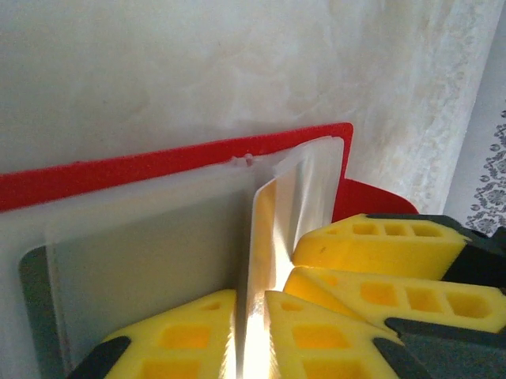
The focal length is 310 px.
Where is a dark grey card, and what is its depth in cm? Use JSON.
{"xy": [33, 308], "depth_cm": 5.4}
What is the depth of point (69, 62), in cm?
5.7
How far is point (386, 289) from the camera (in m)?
0.093
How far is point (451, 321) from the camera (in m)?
0.079
